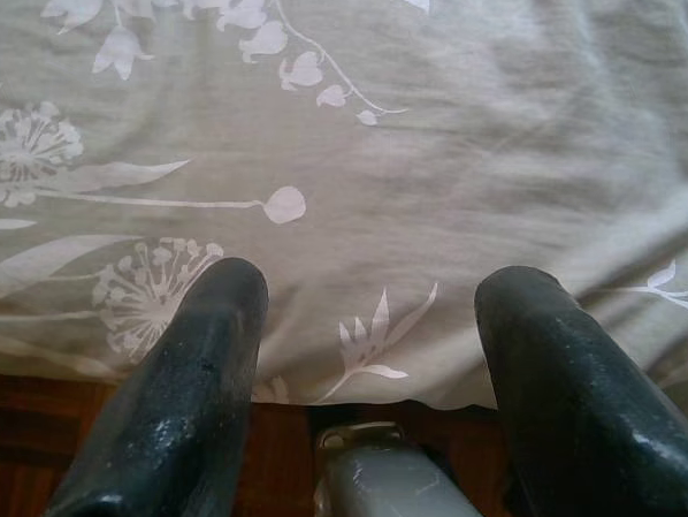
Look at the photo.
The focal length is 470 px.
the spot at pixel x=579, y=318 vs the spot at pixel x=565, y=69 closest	the spot at pixel x=579, y=318
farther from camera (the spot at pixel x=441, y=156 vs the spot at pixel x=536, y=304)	the spot at pixel x=441, y=156
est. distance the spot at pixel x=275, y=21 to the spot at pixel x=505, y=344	0.243 m
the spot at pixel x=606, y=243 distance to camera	0.254 m
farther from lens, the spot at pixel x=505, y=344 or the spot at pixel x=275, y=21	the spot at pixel x=275, y=21
